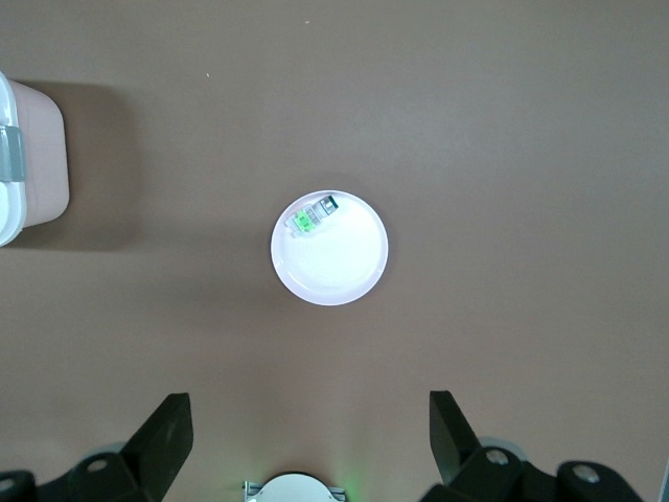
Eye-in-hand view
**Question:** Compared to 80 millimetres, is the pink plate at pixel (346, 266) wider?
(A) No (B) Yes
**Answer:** (B) Yes

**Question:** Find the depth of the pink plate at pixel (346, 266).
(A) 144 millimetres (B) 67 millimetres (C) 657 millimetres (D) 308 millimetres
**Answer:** (C) 657 millimetres

